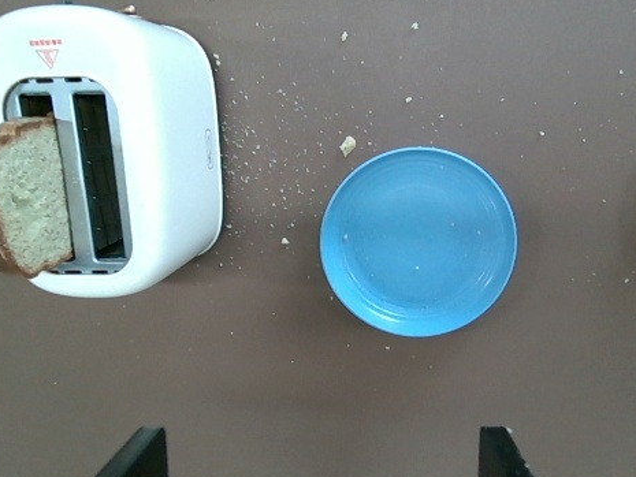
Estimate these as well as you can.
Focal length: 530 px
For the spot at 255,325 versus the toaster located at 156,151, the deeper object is the spot at 255,325.
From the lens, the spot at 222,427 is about 63.9cm away.
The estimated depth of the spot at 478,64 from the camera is 50.4cm.
